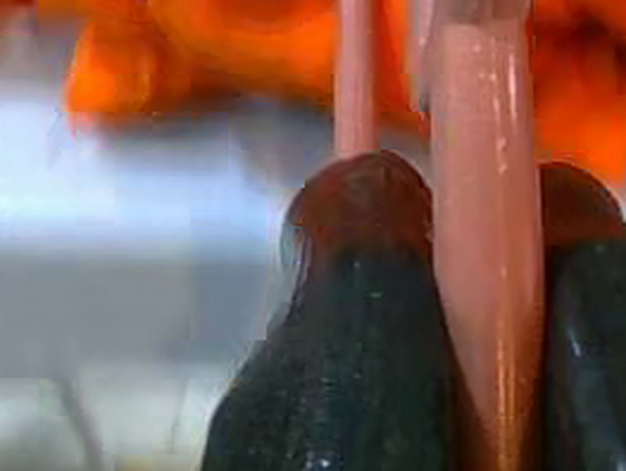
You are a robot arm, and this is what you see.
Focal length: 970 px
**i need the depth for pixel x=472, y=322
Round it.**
I'd estimate 3 in.

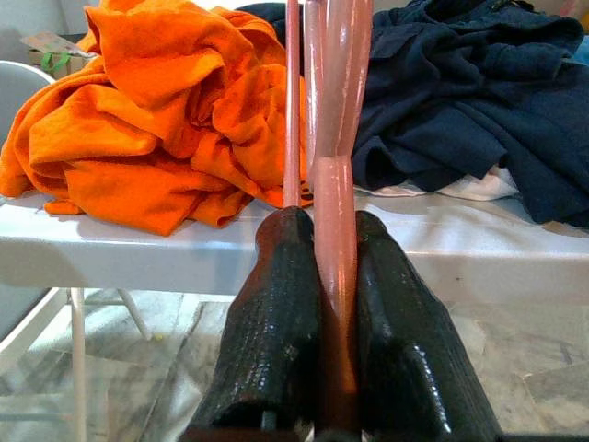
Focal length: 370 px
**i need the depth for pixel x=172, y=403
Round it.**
I'd estimate 36 in.

